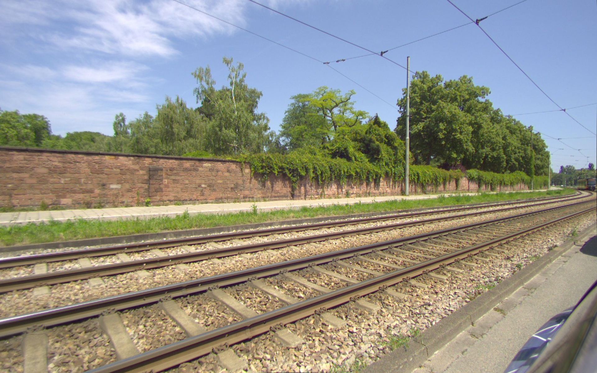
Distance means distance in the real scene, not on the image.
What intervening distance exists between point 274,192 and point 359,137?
1072 centimetres

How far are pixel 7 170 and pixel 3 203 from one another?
104 cm

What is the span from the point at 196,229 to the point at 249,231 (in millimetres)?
1408

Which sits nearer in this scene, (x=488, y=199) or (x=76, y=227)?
(x=76, y=227)

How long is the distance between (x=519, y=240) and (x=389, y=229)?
3419 mm

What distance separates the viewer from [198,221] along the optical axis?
8663 mm

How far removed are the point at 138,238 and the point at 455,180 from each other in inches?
1415

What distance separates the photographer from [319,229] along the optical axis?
32.4 feet

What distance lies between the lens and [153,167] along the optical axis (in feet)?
42.7

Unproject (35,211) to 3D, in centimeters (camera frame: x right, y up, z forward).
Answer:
(-884, -93, 1052)

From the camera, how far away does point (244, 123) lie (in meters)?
32.2

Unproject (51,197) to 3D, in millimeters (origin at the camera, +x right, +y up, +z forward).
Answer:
(-8612, -510, 10918)

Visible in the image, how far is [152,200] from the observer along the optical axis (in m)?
13.0

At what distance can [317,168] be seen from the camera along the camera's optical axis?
18959mm

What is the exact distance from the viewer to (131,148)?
59284 millimetres

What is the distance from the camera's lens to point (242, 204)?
1466 centimetres

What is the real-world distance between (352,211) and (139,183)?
350 inches

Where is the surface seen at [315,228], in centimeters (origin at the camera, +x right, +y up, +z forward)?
(68, -142, 1001)

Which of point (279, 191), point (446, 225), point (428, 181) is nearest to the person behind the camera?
point (446, 225)

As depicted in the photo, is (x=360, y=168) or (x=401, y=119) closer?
(x=360, y=168)

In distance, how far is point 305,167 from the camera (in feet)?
59.4

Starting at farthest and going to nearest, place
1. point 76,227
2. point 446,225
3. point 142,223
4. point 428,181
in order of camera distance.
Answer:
point 428,181 > point 446,225 > point 142,223 > point 76,227

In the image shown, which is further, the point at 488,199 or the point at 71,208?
the point at 488,199
